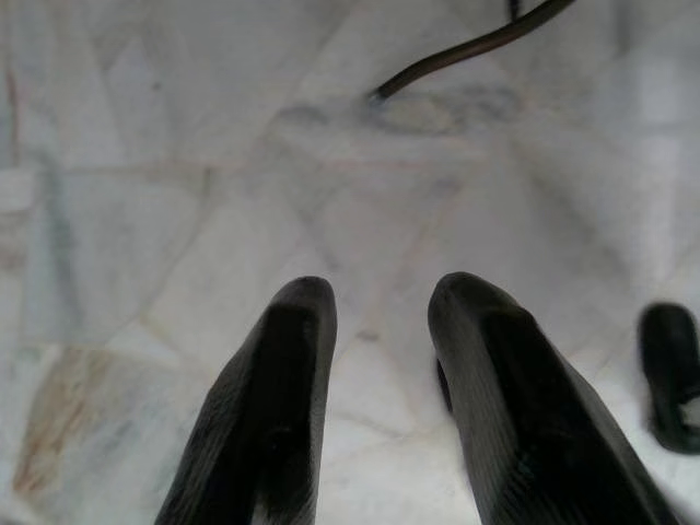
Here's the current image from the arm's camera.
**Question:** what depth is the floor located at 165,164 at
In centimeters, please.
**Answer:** The camera is 83.2 centimeters from the floor located at 165,164.

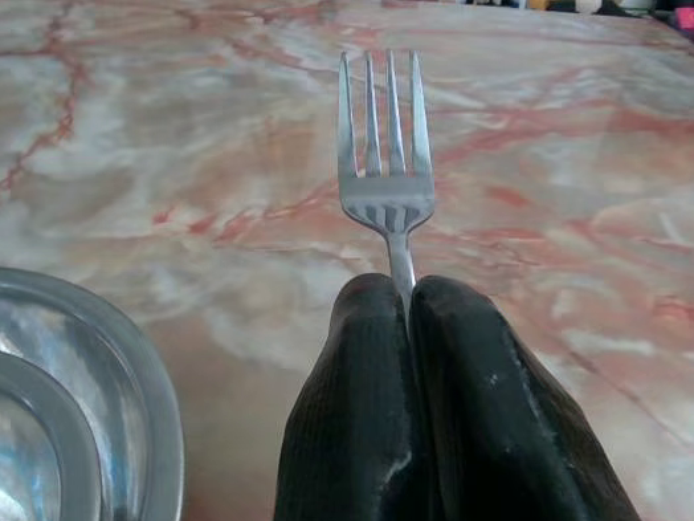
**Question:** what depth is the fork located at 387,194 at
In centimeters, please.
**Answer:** The camera is 13.0 centimeters from the fork located at 387,194.

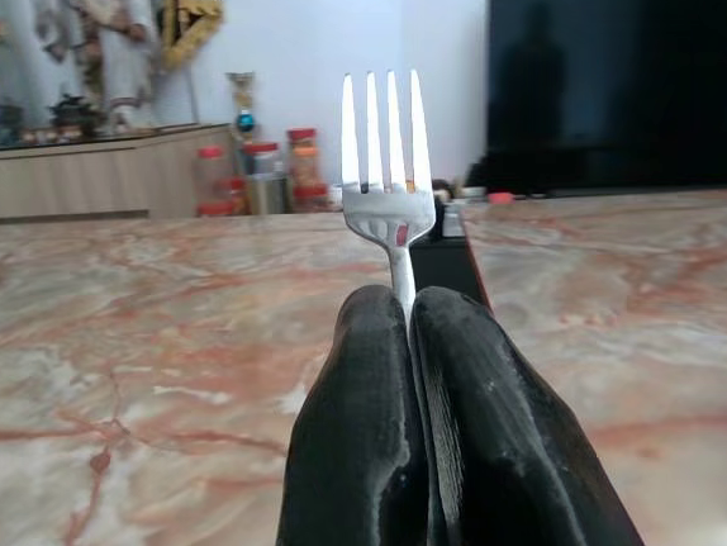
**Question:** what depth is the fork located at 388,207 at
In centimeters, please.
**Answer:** The camera is 12.6 centimeters from the fork located at 388,207.

